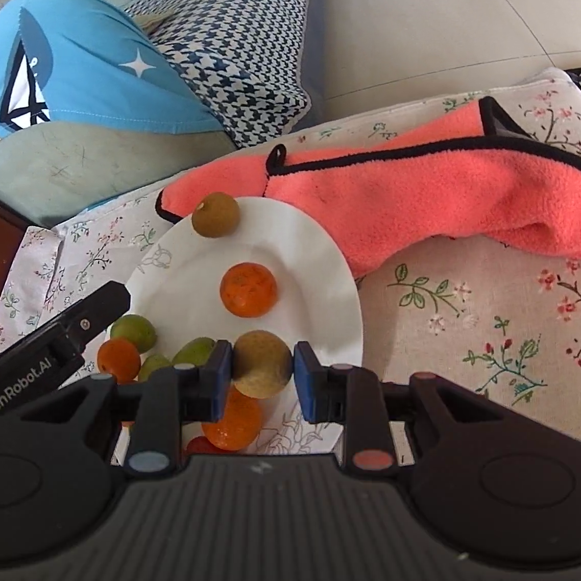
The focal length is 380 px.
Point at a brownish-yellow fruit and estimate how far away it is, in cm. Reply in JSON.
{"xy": [261, 363], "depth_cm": 13.2}
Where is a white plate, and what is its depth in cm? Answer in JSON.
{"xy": [176, 284], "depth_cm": 26.9}
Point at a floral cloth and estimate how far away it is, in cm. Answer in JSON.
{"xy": [561, 340], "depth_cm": 13.6}
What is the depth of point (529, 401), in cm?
13.4
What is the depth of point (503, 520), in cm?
3.7
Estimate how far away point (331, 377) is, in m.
0.10
